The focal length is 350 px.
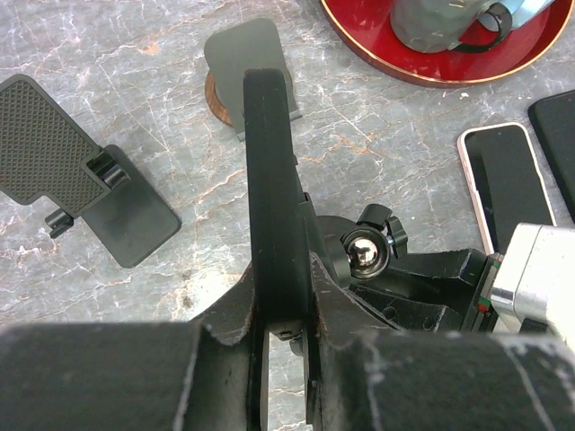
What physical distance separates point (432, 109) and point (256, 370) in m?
0.38

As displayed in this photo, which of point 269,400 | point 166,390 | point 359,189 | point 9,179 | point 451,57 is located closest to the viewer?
point 166,390

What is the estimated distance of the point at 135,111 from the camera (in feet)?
1.22

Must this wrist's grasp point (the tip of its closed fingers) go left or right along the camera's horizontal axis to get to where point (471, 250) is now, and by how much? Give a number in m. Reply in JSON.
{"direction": "right", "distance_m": 0.102}

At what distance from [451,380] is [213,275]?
330mm

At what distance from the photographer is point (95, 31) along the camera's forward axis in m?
0.38

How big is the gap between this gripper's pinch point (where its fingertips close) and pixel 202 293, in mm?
218

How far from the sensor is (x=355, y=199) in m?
0.36

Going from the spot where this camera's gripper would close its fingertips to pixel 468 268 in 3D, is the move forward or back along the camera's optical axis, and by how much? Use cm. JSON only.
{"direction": "forward", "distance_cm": 4.5}

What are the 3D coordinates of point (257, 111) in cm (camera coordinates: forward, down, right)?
(9.4, -2.8, -0.9)

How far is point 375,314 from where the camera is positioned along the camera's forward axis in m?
0.22

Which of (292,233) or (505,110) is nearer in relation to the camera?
(292,233)

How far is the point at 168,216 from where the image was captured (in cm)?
34.6

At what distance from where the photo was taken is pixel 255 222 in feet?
0.28

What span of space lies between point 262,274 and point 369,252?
13.8 cm

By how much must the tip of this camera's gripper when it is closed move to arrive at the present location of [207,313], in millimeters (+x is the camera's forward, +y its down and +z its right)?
(-64, 5, -19)

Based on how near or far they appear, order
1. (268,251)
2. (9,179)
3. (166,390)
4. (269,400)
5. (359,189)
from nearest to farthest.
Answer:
(166,390) < (268,251) < (9,179) < (269,400) < (359,189)

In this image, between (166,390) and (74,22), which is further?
(74,22)

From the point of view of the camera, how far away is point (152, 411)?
3.0 centimetres

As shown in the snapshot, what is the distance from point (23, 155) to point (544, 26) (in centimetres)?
53.4

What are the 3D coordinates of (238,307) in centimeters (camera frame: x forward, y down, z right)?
(8.8, 2.3, -1.4)

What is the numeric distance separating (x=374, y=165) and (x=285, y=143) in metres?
0.29

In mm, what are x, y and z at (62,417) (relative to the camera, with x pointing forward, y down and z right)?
(29, 17, -19)

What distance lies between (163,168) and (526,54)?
42.1 centimetres

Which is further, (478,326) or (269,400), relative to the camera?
(269,400)

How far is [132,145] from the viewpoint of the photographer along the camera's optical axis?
364 mm

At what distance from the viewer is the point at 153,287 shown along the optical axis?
13.40 inches
